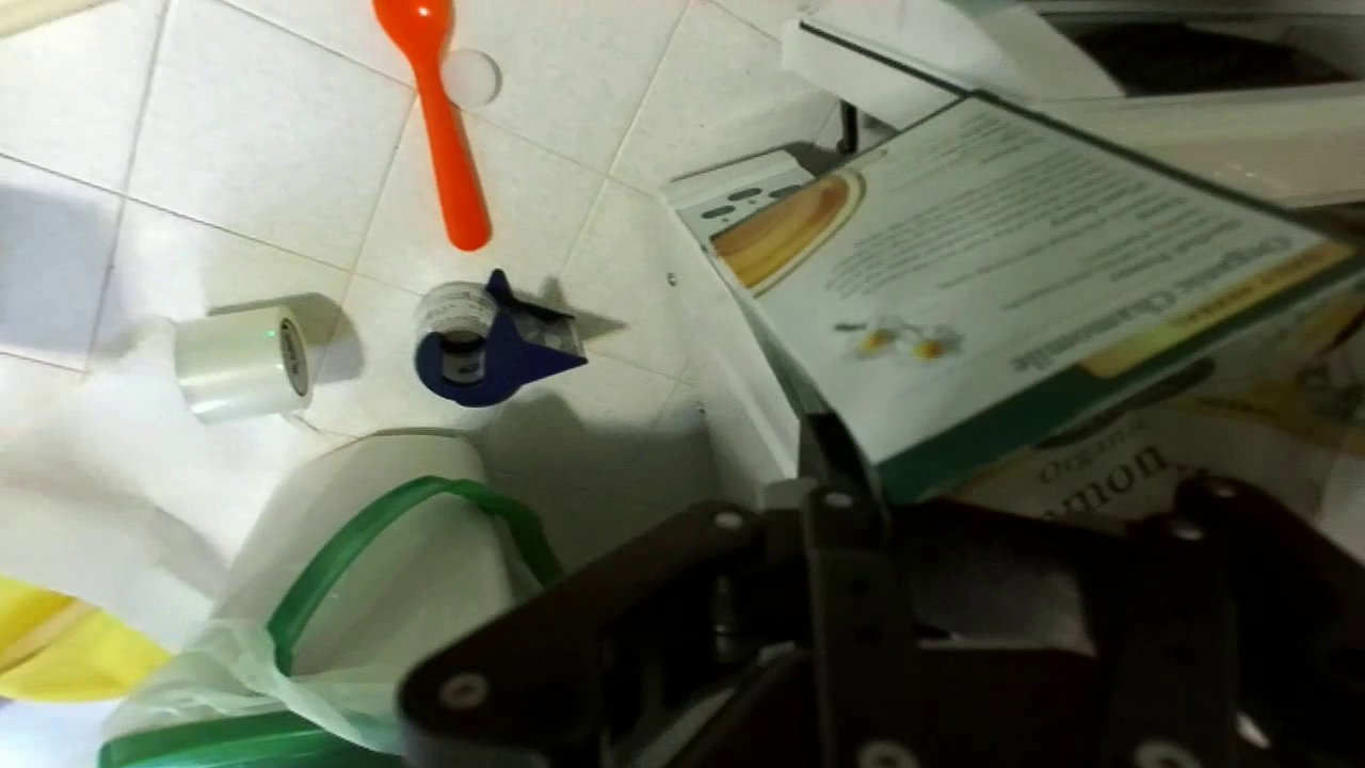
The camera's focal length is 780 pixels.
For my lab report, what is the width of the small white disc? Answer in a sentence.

It's about 2.9 cm across.

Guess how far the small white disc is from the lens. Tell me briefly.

Somewhere near 40.1 cm.

